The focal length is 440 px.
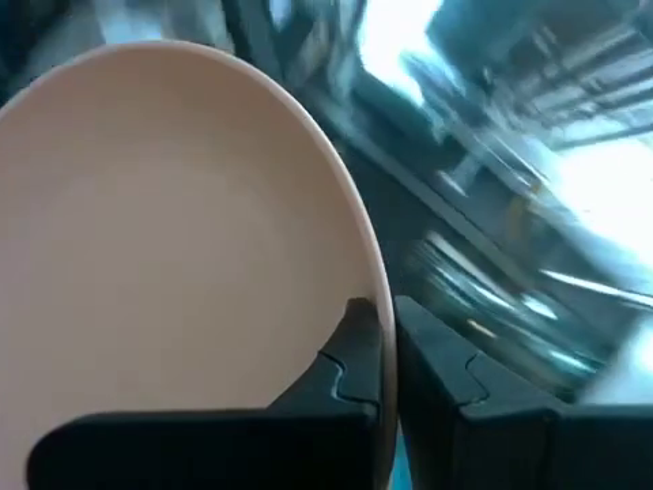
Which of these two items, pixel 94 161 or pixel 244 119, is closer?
pixel 244 119

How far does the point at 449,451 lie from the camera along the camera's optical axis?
59 mm

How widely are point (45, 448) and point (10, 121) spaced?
0.15 meters

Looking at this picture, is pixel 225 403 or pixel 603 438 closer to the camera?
pixel 603 438

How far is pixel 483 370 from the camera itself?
2.68 inches

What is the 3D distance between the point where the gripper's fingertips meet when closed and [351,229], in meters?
0.02

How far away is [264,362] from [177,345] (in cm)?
3.2

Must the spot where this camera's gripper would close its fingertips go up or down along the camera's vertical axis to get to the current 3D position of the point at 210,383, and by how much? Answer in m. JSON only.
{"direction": "down", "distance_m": 0.026}

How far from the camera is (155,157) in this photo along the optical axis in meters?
0.15

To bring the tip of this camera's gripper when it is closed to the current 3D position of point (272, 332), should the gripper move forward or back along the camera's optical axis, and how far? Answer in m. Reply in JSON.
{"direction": "forward", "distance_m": 0.025}

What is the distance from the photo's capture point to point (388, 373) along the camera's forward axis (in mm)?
90

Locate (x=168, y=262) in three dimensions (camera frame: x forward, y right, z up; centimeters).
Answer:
(14.9, -5.2, -0.6)

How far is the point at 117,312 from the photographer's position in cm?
15.3

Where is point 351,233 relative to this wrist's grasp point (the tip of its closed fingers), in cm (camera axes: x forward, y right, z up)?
(0.3, -1.1, 2.0)

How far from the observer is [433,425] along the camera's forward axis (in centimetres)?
6.6

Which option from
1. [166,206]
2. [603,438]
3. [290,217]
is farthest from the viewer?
[166,206]

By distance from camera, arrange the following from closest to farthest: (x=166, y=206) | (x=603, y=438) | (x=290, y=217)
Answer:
(x=603, y=438) → (x=290, y=217) → (x=166, y=206)

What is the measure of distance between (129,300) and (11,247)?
47mm

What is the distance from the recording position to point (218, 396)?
13.9 centimetres

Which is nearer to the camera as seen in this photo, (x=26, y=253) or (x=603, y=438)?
(x=603, y=438)

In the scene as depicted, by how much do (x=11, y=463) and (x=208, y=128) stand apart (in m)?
0.12

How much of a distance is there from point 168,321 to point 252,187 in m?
0.05

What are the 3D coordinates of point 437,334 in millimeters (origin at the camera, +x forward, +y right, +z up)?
(82, 21, -17)

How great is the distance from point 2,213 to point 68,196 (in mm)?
22

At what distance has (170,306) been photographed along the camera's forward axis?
14.8cm

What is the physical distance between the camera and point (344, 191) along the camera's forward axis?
0.350 ft

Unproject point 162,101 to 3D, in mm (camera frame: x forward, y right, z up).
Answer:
(144, -52, 46)
